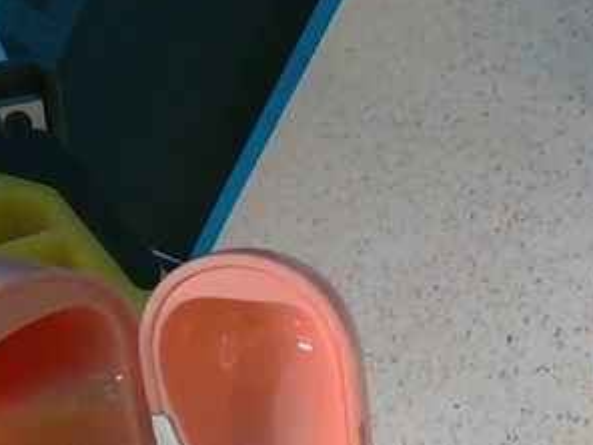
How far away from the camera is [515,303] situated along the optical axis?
34.5 centimetres

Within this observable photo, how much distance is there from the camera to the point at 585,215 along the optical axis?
0.33 meters

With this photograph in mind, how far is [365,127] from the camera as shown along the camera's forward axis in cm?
53.9

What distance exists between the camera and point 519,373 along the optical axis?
0.33 m

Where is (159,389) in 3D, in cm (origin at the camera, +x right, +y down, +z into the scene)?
(-1.5, 1.8, 8.5)

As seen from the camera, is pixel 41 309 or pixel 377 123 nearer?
pixel 41 309

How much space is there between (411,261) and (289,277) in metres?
0.36

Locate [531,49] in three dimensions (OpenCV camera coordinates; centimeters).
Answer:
(12.4, -9.0, 41.2)

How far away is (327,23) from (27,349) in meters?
0.64

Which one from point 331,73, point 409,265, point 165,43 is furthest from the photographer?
point 165,43

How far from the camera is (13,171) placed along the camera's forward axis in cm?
13.0

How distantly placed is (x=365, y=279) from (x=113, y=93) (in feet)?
1.14

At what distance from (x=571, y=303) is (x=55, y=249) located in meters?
0.25

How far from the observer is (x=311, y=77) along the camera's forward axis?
65.4cm

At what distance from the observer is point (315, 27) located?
0.72 metres

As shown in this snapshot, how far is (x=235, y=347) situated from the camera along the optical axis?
0.08m

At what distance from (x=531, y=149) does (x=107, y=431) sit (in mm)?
326

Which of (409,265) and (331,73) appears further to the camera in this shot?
(331,73)

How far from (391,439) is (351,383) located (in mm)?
320

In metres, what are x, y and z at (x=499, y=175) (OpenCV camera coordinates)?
(0.103, -0.023, 0.392)

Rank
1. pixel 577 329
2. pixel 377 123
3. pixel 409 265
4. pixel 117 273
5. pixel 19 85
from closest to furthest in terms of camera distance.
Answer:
pixel 117 273, pixel 19 85, pixel 577 329, pixel 409 265, pixel 377 123

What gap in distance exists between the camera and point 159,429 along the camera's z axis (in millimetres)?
88

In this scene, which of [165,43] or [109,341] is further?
[165,43]
